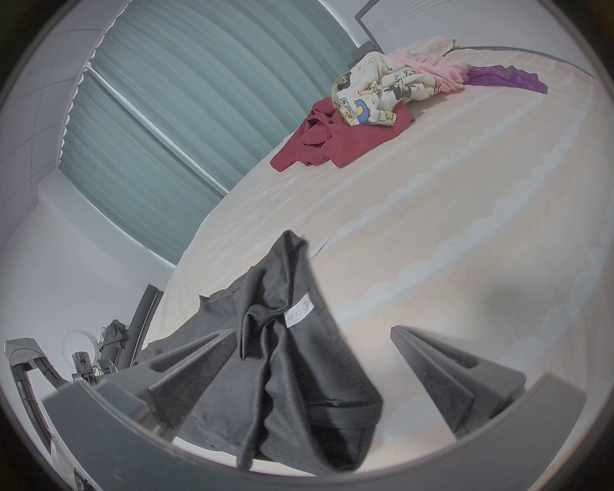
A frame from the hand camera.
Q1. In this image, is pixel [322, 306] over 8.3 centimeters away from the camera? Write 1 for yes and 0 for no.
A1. 1

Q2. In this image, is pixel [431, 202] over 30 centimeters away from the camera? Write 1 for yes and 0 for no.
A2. 0

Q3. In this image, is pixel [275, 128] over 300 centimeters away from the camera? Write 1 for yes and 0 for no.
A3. 0

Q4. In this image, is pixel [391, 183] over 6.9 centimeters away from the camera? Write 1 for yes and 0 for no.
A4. 1

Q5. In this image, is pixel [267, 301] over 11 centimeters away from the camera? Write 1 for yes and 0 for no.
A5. 1

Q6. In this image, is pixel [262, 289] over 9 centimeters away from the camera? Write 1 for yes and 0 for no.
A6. 1

